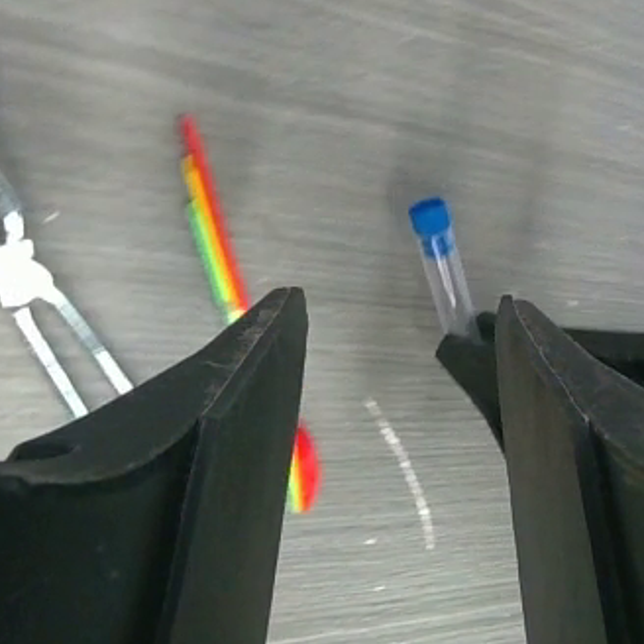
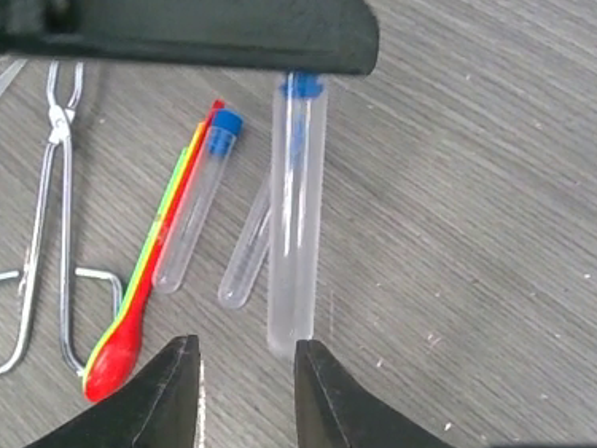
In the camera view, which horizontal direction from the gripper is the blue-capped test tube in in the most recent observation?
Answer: Left
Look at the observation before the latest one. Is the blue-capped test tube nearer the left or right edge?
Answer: Right
